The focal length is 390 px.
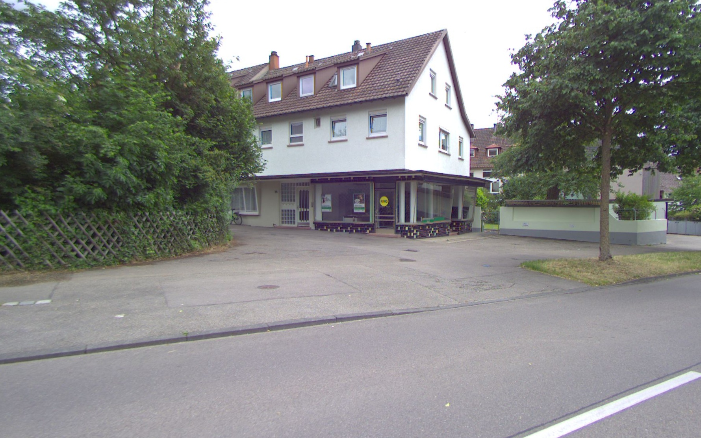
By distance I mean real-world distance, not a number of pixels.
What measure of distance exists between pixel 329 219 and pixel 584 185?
13.2 m

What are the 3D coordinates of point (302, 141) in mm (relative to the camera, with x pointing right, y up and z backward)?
(-2543, 3949, -20502)

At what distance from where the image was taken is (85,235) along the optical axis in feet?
27.5

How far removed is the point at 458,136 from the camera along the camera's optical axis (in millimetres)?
26123

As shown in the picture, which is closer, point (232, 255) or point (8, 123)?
point (8, 123)

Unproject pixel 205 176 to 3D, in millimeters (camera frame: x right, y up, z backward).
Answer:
(-4164, 1174, -11097)

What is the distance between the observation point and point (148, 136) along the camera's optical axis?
8.78 metres

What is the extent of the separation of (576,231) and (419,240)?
10985mm

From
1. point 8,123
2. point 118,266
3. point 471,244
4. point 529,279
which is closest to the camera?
point 8,123

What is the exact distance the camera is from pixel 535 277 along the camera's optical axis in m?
9.01

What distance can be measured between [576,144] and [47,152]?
14575mm

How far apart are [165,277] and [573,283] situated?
8.67m

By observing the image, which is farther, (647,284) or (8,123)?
(647,284)

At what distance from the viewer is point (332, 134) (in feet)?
64.8

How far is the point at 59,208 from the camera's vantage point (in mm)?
8096

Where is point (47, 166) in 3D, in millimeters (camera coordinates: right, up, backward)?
(-6713, 1111, -8560)

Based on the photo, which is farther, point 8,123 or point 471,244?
point 471,244

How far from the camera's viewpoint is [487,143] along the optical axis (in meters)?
48.1

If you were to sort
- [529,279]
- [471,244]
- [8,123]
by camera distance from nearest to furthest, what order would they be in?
[8,123], [529,279], [471,244]

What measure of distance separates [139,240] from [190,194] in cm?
239

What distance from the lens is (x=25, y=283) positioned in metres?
6.52

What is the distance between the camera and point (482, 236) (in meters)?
19.1

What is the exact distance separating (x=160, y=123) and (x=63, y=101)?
193cm
